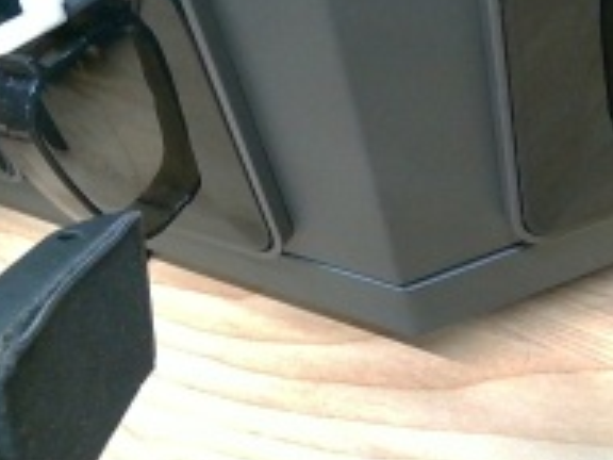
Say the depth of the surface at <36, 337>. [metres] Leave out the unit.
0.072

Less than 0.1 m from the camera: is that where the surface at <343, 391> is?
no

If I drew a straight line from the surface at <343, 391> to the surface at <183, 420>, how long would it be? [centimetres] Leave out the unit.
4.9

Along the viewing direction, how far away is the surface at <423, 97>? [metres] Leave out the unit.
0.136

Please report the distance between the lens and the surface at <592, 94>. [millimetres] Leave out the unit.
138

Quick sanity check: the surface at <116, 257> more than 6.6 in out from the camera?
no

